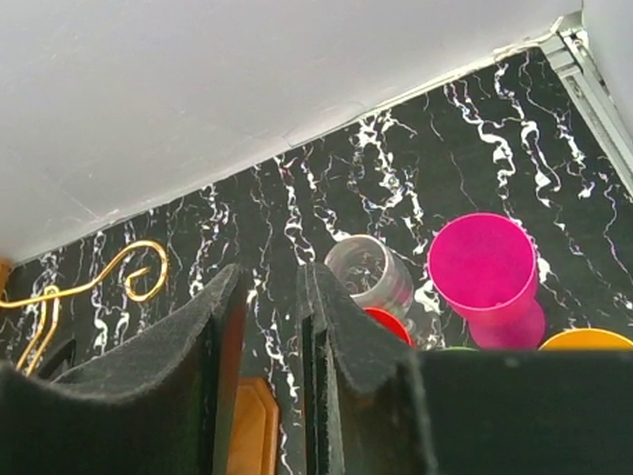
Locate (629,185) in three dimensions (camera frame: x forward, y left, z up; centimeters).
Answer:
(58.0, -33.2, 5.5)

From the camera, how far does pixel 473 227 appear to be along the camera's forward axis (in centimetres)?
46.0

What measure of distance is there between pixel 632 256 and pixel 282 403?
40.1 cm

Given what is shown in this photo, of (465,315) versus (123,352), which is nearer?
(123,352)

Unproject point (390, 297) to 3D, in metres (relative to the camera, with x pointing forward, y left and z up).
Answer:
(0.460, -0.062, -0.050)

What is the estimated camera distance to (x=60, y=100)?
0.699 meters

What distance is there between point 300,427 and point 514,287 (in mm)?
279

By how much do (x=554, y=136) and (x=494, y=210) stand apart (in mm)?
117

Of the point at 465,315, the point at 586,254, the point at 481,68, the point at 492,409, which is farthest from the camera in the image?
the point at 481,68

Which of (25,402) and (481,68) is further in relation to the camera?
(481,68)

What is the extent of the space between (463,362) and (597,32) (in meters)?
0.748

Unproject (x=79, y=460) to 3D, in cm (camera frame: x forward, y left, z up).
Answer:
(4.6, 2.0, -1.9)

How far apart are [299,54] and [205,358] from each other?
657 millimetres

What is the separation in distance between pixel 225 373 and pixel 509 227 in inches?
14.56

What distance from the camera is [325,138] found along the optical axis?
30.83 inches

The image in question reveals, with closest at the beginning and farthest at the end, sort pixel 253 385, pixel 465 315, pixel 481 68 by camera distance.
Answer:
pixel 465 315
pixel 253 385
pixel 481 68

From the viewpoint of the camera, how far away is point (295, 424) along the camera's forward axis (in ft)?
2.005

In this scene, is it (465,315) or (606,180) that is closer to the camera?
(465,315)

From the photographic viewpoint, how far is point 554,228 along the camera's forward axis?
23.28 inches

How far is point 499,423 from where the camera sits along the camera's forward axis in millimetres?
32

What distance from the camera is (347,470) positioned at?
6.7 cm

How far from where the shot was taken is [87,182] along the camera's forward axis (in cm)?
83.0

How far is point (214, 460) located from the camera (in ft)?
0.335
